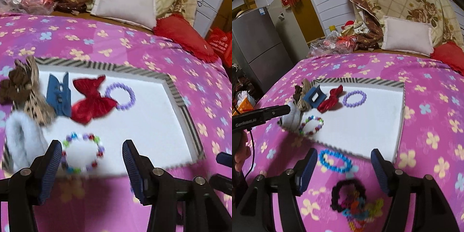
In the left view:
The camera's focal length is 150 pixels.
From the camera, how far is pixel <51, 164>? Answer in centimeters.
8.7
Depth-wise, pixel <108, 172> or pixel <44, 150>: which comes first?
pixel <44, 150>
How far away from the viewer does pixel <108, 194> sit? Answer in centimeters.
19.6
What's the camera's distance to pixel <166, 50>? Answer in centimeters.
54.8
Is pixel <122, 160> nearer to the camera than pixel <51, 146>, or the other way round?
pixel <51, 146>
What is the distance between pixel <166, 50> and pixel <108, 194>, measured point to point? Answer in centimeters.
56.1
